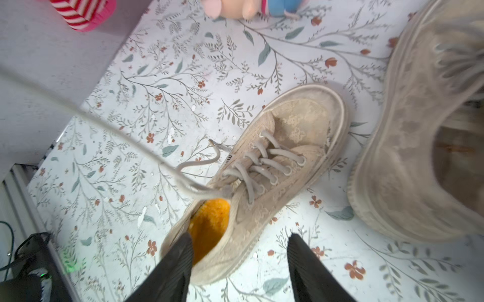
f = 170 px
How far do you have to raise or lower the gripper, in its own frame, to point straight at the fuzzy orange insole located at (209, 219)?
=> 62 mm down
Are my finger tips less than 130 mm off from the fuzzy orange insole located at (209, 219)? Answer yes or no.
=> Yes
